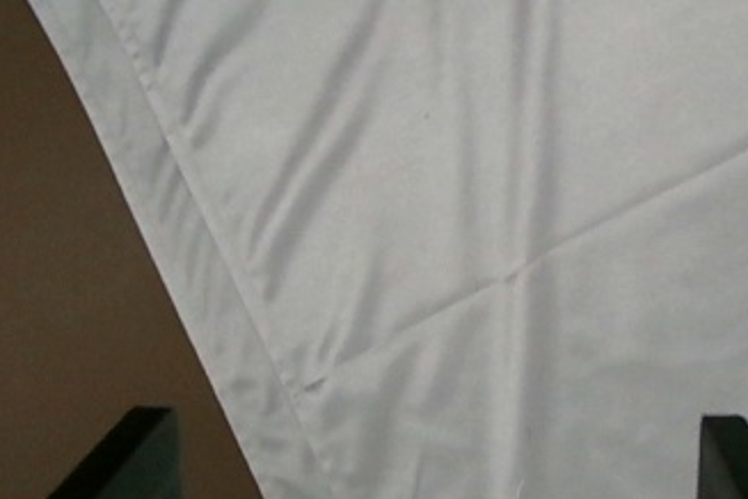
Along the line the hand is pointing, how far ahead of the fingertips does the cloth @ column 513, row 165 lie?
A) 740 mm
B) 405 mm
B) 405 mm
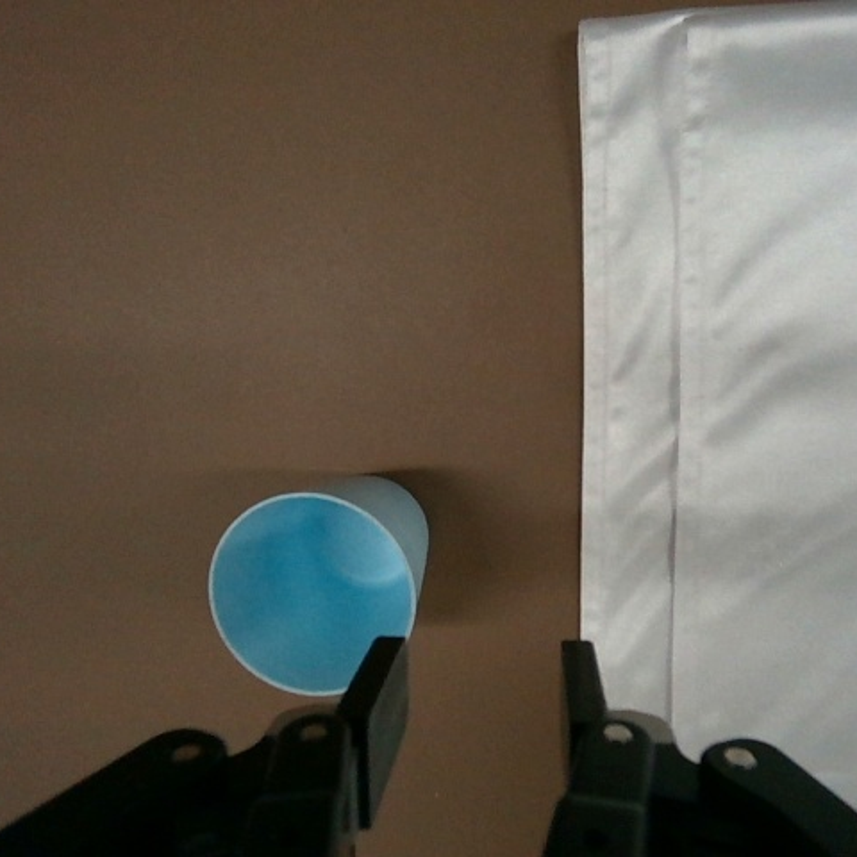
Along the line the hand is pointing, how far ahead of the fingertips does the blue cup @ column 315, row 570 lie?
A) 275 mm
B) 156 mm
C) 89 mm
B) 156 mm
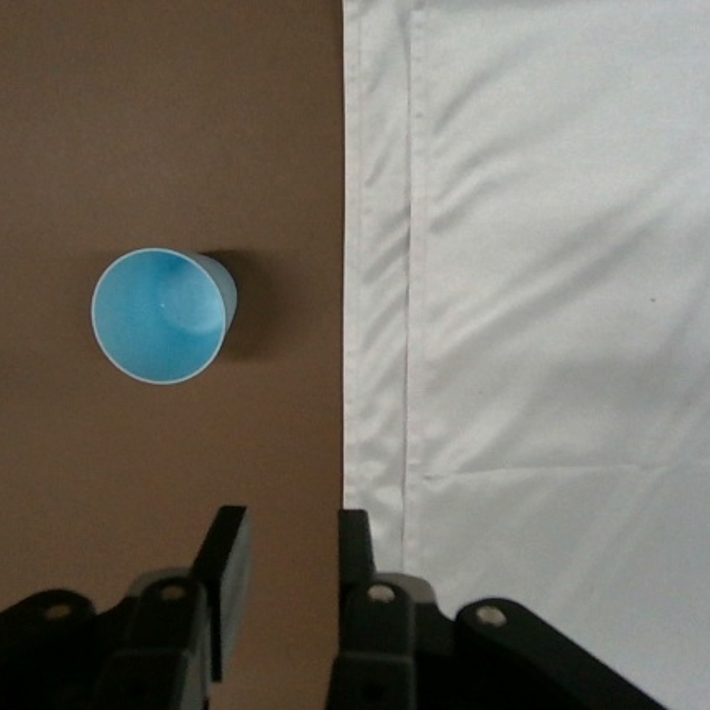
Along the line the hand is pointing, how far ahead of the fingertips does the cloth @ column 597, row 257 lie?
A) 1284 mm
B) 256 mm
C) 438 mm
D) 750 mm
B) 256 mm
